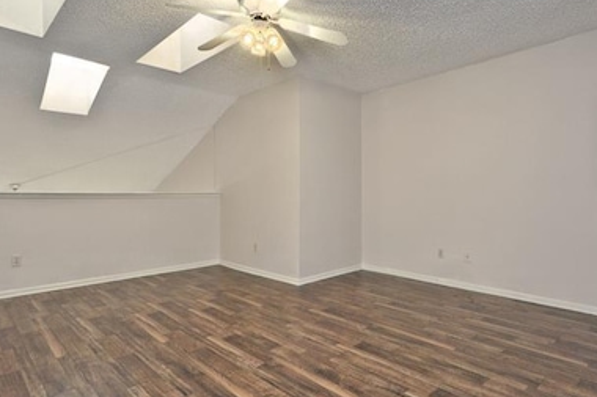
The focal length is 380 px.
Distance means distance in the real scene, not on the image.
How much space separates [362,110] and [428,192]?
147 centimetres

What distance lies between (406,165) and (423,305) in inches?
68.0

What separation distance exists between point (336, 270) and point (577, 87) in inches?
124

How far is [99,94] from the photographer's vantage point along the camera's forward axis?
4.19 meters

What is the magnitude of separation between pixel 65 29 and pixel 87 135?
5.92 ft

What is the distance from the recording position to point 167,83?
443cm

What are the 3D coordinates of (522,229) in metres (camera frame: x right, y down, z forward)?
(2.17, 0.29, 3.58)

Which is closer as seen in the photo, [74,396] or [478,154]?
[74,396]

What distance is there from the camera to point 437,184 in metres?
4.24

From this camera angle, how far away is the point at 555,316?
315 cm

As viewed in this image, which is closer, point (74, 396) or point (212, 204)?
point (74, 396)

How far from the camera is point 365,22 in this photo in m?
2.90

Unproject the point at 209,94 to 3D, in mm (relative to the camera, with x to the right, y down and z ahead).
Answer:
(-1139, -1370, 4918)

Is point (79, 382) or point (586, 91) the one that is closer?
point (79, 382)

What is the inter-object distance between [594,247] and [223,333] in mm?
3157

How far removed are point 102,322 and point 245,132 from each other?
279 cm

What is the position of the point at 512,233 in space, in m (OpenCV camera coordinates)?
(2.12, 0.33, 3.65)

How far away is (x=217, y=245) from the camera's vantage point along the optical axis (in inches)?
221

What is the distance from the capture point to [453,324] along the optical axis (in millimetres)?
3038

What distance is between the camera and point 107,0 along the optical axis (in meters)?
2.59

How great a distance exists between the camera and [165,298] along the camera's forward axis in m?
3.88

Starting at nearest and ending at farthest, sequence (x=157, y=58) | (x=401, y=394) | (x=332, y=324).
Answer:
(x=401, y=394)
(x=332, y=324)
(x=157, y=58)

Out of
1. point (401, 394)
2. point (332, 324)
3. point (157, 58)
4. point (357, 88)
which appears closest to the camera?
point (401, 394)
